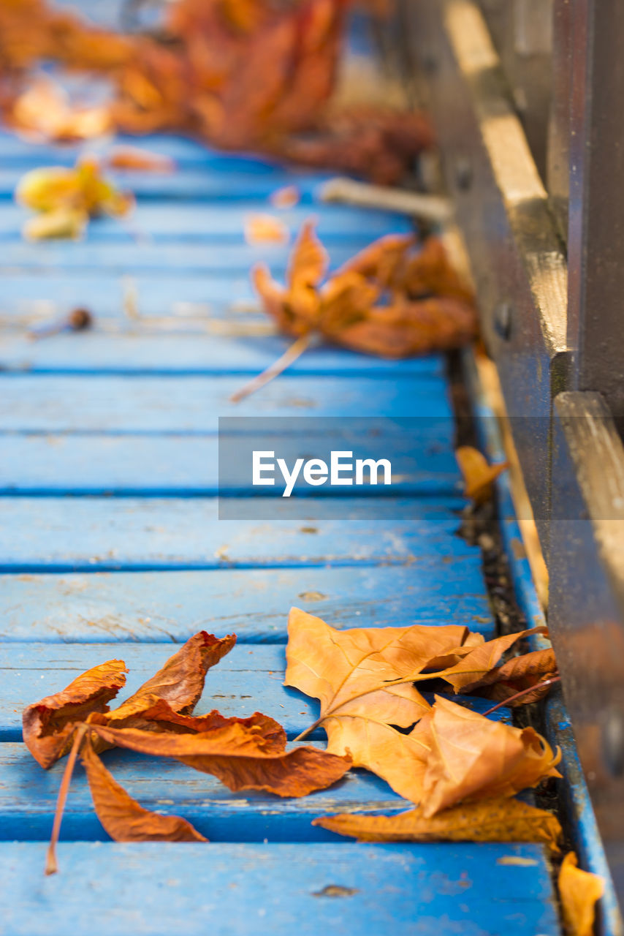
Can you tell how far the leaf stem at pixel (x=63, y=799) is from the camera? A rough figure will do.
approximately 796 mm
